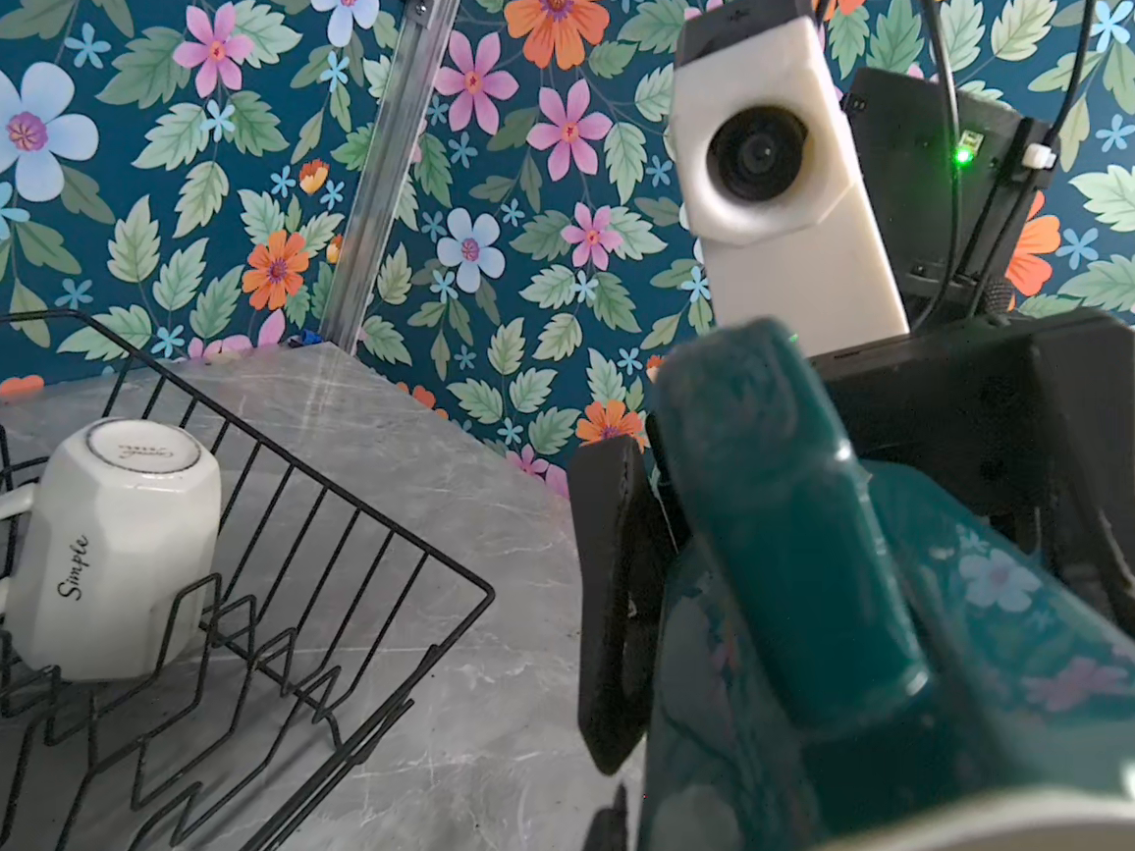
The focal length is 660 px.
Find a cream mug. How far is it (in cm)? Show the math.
Position in the image: (101, 565)
Opposite edges: (42, 475), (159, 656)
Apparent size = sqrt((159 - 42)^2 + (656 - 475)^2) = 216 px
Real size: about 10.1 cm
Depth = focal length * real size / apparent size = 660 * 10.1 / 216 = 30.9 cm
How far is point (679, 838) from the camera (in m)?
0.067
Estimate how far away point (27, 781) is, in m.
0.318
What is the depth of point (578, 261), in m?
0.757
